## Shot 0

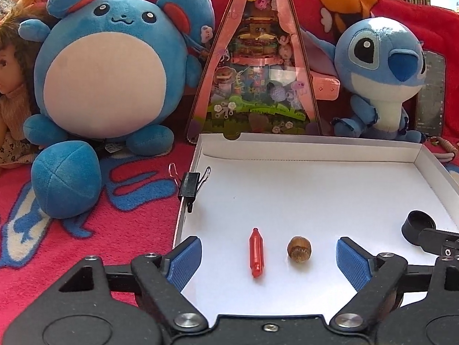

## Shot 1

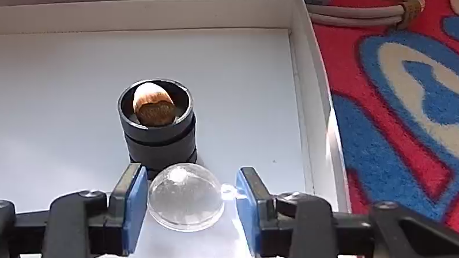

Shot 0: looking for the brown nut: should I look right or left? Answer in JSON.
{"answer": "right"}
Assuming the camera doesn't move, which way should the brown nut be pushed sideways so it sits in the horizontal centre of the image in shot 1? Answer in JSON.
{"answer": "right"}
